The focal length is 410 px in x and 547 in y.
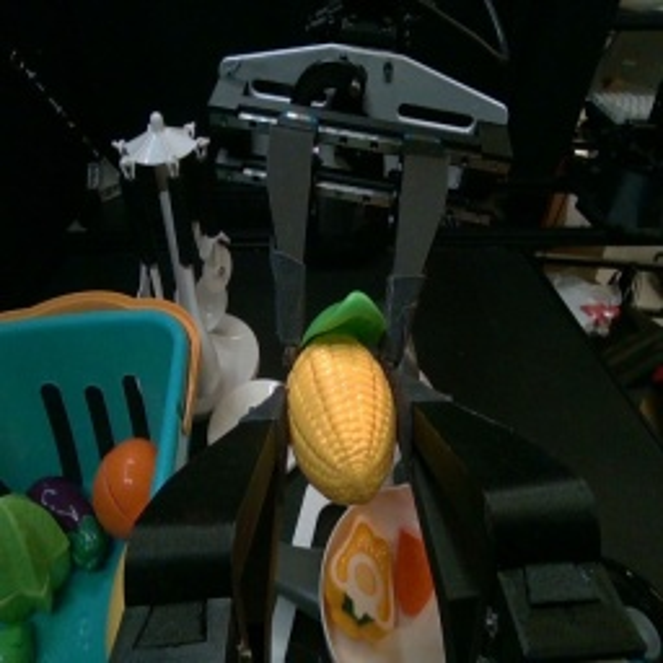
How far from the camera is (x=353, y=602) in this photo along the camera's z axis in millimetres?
253

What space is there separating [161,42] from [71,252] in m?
0.323

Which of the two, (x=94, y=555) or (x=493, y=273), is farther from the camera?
(x=493, y=273)

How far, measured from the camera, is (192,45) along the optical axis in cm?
72.0

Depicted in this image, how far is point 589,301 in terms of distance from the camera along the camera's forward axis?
2.761 ft

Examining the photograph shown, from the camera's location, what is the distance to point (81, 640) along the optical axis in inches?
12.27

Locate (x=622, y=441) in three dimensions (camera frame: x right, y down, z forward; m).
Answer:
(0.328, 0.091, 0.454)

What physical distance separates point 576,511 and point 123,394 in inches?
14.69

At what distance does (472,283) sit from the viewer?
0.641 metres

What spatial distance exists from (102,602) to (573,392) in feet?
1.735

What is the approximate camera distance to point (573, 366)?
1.737 ft

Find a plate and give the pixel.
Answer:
(402, 635)

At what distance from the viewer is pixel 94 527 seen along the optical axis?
0.337 m

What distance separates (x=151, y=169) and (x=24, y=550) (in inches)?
9.73

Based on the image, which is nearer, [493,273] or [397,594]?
[397,594]

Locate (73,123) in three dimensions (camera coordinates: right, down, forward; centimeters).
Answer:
(-48.8, -29.9, 75.7)

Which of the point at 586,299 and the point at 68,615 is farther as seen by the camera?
the point at 586,299

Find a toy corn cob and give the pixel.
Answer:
[345, 428]

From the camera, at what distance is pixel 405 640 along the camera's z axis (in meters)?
0.265
